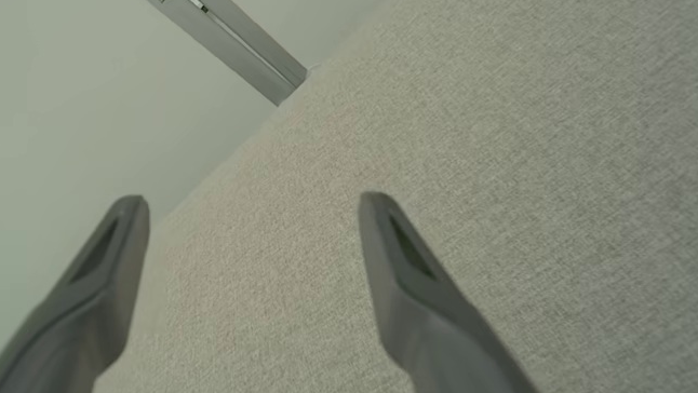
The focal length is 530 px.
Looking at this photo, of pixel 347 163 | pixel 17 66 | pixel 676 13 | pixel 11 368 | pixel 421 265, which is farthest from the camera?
pixel 17 66

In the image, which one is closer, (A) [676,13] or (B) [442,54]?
(A) [676,13]

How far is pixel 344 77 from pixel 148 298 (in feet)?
0.733

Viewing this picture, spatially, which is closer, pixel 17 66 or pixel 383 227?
pixel 383 227

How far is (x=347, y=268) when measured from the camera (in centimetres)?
26.6

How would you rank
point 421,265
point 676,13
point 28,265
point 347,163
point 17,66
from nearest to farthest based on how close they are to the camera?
point 421,265 < point 676,13 < point 347,163 < point 17,66 < point 28,265

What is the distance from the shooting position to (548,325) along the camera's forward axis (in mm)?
197

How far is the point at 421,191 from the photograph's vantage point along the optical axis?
264mm

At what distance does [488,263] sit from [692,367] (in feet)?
0.229

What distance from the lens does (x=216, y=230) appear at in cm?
37.9

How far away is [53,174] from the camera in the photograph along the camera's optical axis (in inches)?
27.13

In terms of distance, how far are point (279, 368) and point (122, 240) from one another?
7.29 inches

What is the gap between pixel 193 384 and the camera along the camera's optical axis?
0.960ft

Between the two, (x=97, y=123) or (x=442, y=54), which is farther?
(x=97, y=123)

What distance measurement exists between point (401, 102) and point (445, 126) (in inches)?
1.80

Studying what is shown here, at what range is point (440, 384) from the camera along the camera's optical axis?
0.079 m

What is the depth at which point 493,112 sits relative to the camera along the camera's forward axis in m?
0.263

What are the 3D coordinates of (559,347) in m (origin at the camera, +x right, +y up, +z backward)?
(0.067, -0.049, -0.191)

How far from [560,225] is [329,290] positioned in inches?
4.19

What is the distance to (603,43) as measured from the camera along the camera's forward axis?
24.5 cm

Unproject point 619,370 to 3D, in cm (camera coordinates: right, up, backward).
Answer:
(7.9, -5.1, -17.8)

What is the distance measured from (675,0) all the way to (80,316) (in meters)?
0.250

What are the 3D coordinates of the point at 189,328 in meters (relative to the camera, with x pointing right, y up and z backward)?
(-0.100, -0.084, -0.326)
